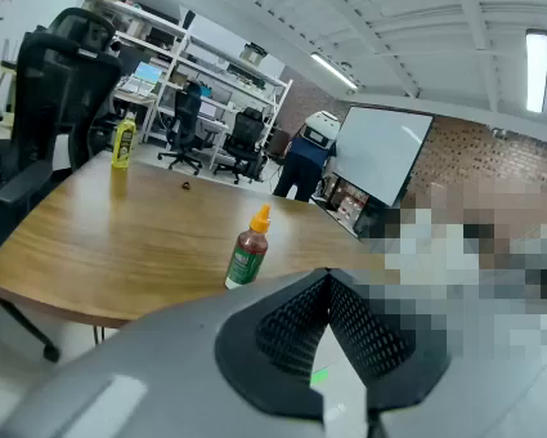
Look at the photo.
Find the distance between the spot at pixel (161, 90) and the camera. Its depth is about 2551 mm.
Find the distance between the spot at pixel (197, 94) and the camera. Its depth is about 2090 mm.
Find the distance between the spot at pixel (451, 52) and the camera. Its depth is about 1122 mm.
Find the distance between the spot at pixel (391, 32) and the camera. Its depth is about 1515 mm.
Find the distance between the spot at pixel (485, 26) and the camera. Its depth is about 514 mm.
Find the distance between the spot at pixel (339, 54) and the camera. Its depth is about 2808 mm.
